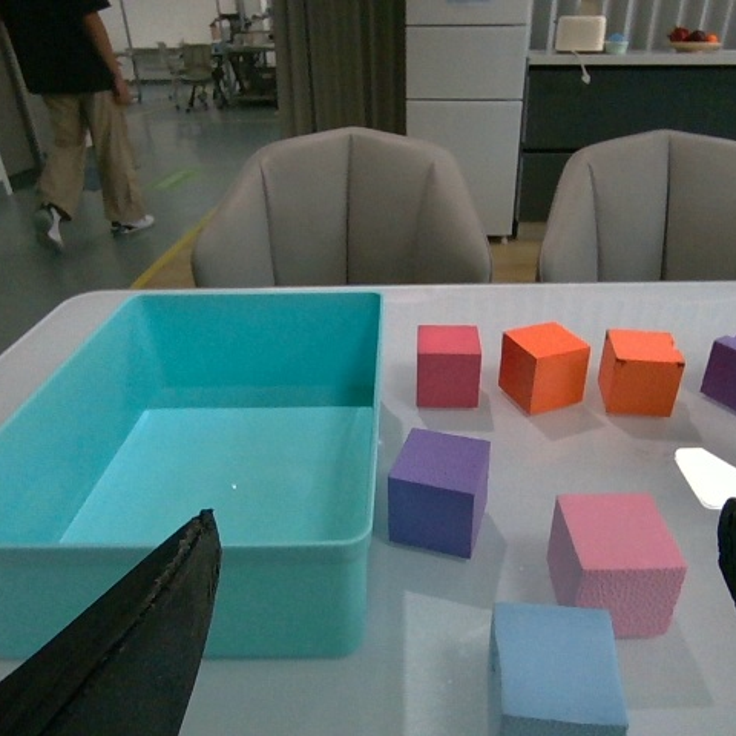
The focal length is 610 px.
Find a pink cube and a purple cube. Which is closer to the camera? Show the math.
Pink cube: at (617, 560), depth ≈ 33.9 cm
Purple cube: at (439, 474), depth ≈ 40.3 cm
Comparison: 33.9 < 40.3
Closer to the camera: pink cube
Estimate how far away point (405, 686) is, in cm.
34.5
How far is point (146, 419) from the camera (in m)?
0.58
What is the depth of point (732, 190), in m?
1.02
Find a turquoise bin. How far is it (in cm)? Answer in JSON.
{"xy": [232, 405], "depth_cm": 59.2}
